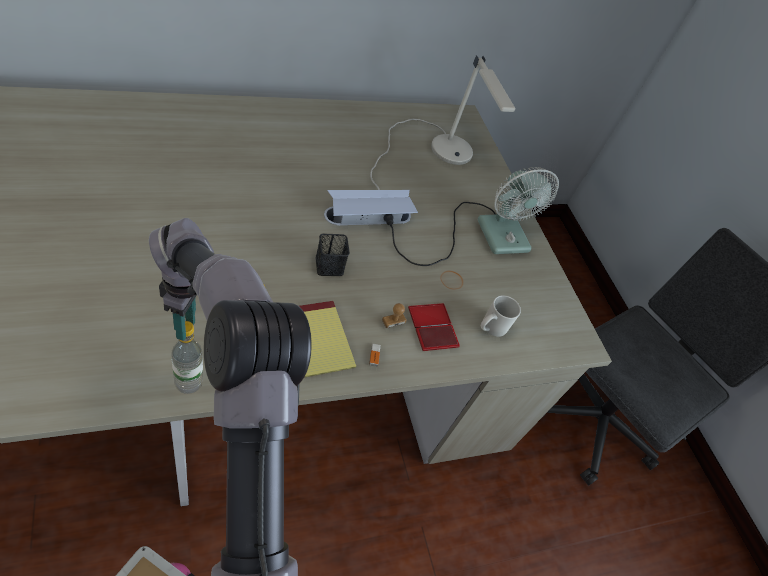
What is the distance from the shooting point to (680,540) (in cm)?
226.1

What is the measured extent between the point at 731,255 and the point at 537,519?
1.152 metres

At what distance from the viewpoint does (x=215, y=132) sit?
6.404ft

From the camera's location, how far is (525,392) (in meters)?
1.848

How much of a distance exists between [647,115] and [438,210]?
1.321 m

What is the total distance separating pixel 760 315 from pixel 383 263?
129.8 cm

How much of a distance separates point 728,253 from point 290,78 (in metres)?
1.664

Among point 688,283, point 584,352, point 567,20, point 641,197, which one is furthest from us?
point 641,197

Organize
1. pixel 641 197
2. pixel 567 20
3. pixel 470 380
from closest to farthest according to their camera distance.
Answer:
pixel 470 380 < pixel 567 20 < pixel 641 197

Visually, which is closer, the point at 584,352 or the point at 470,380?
the point at 470,380

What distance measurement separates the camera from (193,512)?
1.938 meters

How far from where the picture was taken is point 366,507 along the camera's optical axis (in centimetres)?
207.3

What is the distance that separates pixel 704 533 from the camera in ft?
7.552

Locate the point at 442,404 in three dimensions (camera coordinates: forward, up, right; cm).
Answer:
(202.4, -39.6, 19.9)

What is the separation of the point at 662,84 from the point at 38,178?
2416 millimetres

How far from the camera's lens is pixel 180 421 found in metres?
1.471

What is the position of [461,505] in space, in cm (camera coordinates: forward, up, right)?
(215.4, -78.7, 28.0)

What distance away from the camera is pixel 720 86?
2.298 metres

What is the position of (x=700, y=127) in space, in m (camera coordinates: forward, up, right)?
(2.397, 0.646, 1.274)

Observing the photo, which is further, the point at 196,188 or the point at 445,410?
the point at 445,410

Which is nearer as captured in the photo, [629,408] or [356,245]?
[356,245]

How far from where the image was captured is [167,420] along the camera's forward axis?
4.413 ft

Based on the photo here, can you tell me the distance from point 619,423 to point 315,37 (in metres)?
1.881
